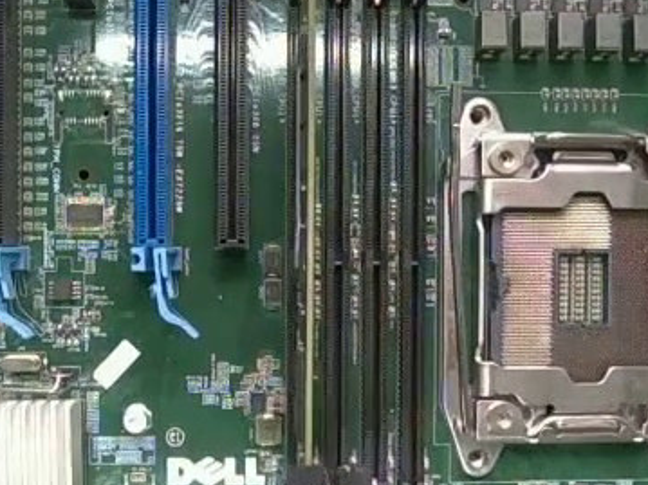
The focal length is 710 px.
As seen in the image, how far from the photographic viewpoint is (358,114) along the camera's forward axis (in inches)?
7.66

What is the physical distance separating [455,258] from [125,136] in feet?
0.312

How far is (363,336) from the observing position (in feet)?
0.631

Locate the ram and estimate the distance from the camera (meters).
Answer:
(307, 193), 0.193 meters

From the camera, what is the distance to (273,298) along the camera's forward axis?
19.3cm

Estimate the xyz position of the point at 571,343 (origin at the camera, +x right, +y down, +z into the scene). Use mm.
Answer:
(68, 28, 197)

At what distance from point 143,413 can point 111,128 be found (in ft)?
0.254

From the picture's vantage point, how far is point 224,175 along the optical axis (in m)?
0.189

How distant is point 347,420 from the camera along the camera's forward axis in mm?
191

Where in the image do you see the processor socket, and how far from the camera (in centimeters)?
[580, 283], 19.9 centimeters

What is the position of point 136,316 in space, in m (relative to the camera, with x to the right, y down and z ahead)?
(-0.051, 0.020, 0.190)

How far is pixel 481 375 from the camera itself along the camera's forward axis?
192 millimetres

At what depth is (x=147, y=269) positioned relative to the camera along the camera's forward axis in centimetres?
17.7

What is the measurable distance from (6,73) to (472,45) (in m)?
0.126

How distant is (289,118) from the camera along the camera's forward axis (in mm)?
193

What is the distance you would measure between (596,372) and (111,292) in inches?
5.29
